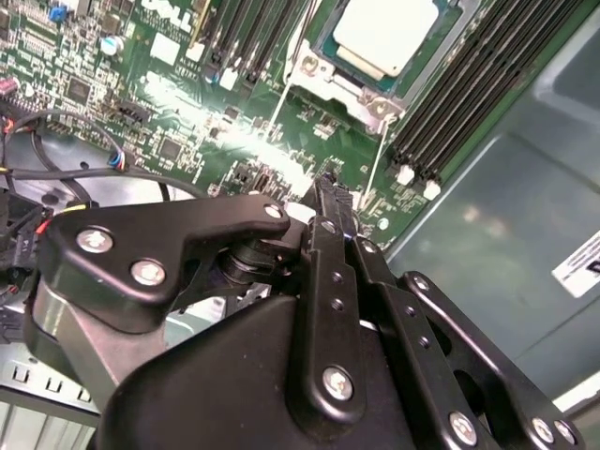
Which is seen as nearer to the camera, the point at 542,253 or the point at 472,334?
the point at 472,334

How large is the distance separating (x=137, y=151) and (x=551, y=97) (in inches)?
9.37

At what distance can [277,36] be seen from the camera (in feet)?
0.638

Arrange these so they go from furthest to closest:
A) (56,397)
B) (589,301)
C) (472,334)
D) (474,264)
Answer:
(56,397), (474,264), (589,301), (472,334)

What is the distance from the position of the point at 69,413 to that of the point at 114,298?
0.232 meters

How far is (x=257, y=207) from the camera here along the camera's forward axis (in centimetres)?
11.2

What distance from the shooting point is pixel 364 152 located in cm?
23.0

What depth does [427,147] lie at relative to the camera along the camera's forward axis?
0.226 metres

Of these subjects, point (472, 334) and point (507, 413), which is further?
point (472, 334)

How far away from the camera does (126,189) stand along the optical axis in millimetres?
258

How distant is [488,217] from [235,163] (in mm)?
150

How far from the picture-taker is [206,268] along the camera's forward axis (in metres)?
0.102

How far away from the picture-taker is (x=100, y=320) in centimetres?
6.7

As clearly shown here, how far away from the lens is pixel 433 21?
0.186 metres

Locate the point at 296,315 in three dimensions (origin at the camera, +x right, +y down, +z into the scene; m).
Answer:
(0.000, 0.021, 0.083)

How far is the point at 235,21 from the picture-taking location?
0.620ft

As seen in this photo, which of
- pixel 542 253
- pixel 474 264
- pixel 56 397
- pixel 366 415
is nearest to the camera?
pixel 366 415

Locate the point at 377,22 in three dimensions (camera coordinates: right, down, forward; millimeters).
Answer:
(40, -101, 185)

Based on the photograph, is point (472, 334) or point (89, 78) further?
point (89, 78)

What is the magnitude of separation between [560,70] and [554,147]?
55mm

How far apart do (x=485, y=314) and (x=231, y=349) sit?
14.5 cm

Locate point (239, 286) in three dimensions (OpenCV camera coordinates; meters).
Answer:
(-0.017, 0.019, 0.109)
